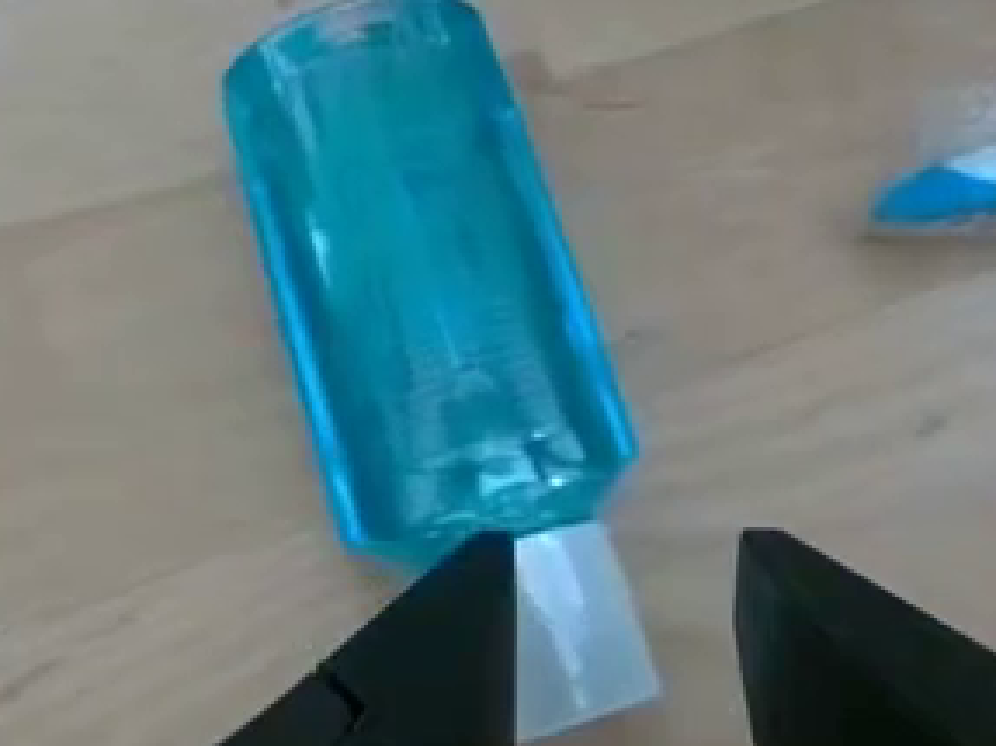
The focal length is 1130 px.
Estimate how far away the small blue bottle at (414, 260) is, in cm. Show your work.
Physical size ≈ 9.2 cm
Endpoints: (333, 7), (564, 728)
Size in pixels = √((564 − 333)² + (728 − 7)²) = 757 px
Depth = focal length × physical size / size in pixels = 1130 × 9.2 / 757 = 13.7 cm
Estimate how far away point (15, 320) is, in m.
0.146
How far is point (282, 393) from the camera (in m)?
0.144
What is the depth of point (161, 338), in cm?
14.6
